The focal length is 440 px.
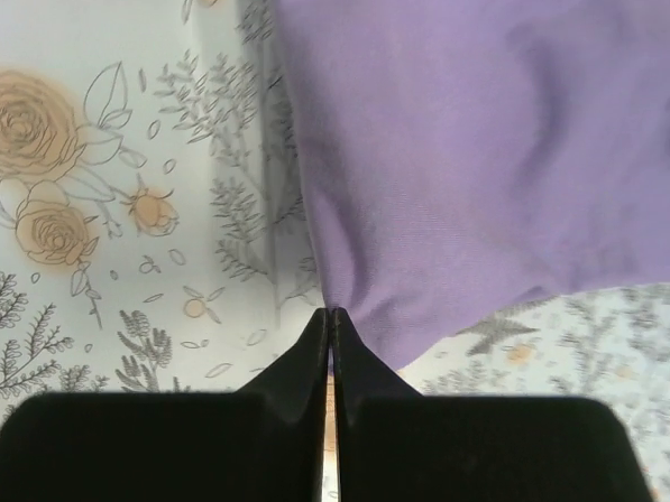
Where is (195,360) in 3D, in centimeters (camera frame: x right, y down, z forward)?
(-6.7, 5.3, 21.0)

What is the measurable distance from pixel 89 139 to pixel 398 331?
0.158 meters

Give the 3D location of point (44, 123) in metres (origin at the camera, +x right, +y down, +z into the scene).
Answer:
(-0.112, -0.049, 0.169)

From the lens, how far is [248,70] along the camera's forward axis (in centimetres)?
18.5

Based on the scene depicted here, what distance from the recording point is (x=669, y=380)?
31.9cm

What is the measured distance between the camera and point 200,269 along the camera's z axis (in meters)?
0.200

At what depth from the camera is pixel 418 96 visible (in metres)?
0.197

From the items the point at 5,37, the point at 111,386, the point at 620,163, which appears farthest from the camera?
the point at 620,163

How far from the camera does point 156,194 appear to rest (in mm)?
187

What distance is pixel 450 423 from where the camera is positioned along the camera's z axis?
0.105ft

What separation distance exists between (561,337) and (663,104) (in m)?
0.144

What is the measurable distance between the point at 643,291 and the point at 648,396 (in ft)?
0.292

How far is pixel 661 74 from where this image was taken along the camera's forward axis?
23.1 centimetres

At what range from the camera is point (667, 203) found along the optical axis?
0.842ft

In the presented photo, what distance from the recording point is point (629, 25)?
0.721 feet

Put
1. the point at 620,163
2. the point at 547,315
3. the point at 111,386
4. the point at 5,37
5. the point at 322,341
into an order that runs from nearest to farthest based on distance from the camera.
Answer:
the point at 322,341
the point at 5,37
the point at 111,386
the point at 620,163
the point at 547,315

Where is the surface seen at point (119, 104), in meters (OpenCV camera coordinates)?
(-0.085, -0.058, 0.174)

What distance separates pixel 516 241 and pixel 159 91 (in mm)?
184

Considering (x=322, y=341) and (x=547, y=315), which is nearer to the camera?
(x=322, y=341)

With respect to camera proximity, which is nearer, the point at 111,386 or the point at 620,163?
the point at 111,386

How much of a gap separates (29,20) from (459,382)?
0.266m

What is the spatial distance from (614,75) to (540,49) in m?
0.046

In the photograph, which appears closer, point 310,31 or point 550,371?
point 310,31
